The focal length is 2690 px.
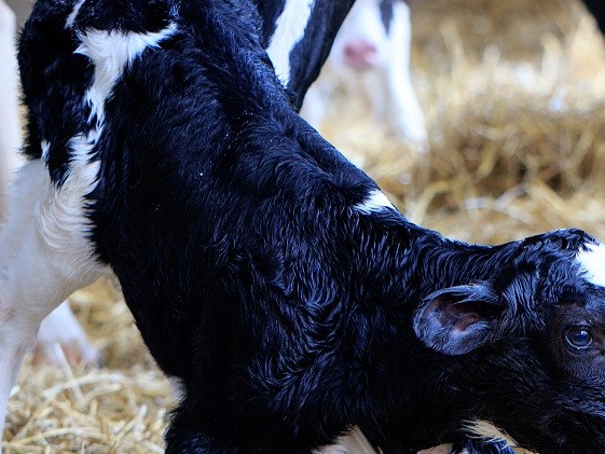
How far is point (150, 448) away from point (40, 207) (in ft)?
4.68

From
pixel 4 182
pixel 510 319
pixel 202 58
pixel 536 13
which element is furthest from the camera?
pixel 536 13

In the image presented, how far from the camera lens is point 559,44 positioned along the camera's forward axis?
16.2 metres

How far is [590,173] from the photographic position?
11849 mm

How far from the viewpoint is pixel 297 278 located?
16.4 feet

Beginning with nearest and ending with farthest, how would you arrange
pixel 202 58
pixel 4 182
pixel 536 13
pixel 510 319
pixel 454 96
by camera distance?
1. pixel 510 319
2. pixel 202 58
3. pixel 4 182
4. pixel 454 96
5. pixel 536 13

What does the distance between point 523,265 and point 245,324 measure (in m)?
0.62

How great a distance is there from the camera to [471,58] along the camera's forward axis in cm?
1728

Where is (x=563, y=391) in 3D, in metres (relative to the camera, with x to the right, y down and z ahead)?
(0.44, 0.28, 4.54)

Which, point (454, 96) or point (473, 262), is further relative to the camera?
point (454, 96)

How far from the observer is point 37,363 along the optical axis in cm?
909

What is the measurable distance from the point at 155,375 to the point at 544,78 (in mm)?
6178

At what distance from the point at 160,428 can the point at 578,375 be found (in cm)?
306

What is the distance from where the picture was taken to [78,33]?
5689mm

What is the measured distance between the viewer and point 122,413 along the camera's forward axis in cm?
794

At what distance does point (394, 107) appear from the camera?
13690 millimetres

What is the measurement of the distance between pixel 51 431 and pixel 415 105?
6873mm

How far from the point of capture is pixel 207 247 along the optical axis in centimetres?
515

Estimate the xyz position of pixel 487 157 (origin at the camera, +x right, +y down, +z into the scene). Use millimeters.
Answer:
(802, -298, 11607)

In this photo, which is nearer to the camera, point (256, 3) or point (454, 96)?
point (256, 3)

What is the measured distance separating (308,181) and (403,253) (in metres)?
0.31

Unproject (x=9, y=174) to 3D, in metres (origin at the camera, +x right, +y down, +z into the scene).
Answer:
(-1.02, -0.18, 9.35)

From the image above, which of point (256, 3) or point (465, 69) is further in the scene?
point (465, 69)
